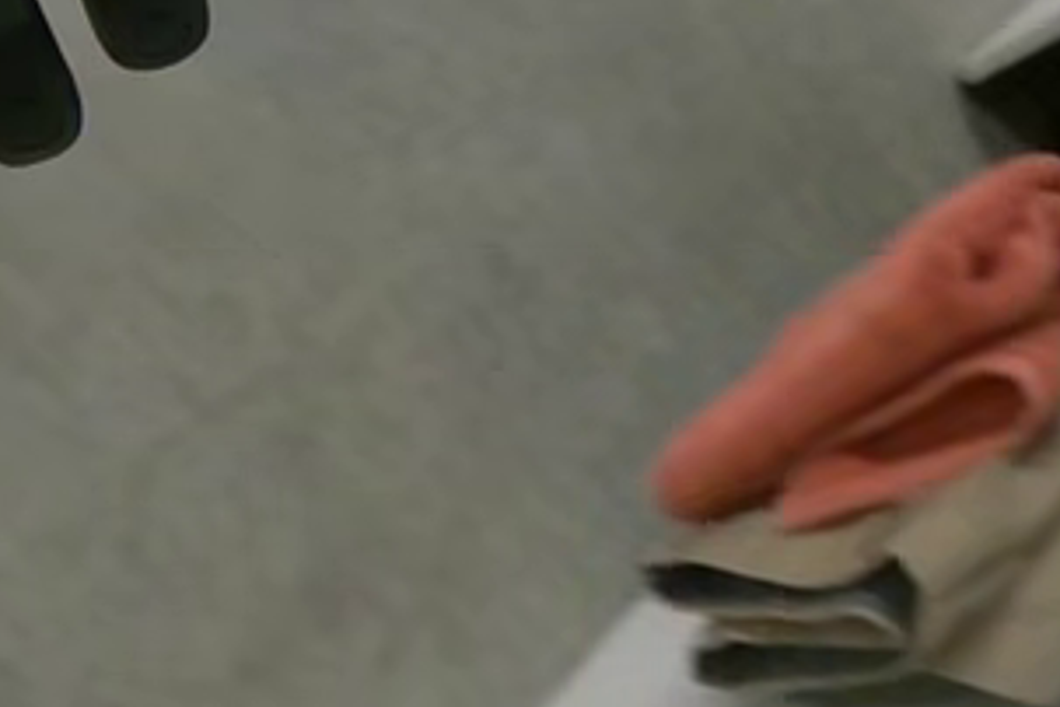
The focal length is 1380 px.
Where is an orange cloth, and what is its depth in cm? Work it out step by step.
Pixel: (837, 414)
Edges: (834, 290), (974, 460)
Span in the image = sqrt((974 - 834)**2 + (460 - 290)**2) = 220 px
Physical span ~ 10.0 cm
Distance from the camera = focal length * physical span / span in the image = 1380 * 10.0 / 220 = 62.7 cm
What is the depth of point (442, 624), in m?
0.932
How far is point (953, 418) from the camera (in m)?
0.587
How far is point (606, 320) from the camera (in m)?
1.141
